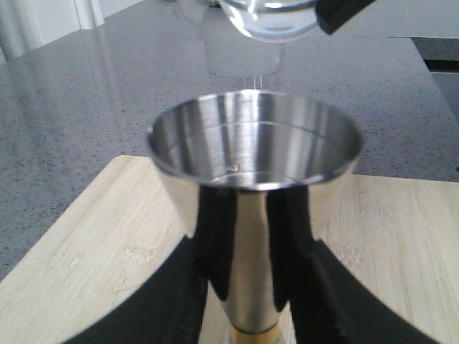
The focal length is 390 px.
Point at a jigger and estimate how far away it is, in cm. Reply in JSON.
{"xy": [254, 163], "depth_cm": 10.9}
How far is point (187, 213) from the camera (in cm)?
7.7
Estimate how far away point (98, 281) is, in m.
0.217
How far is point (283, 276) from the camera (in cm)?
9.0
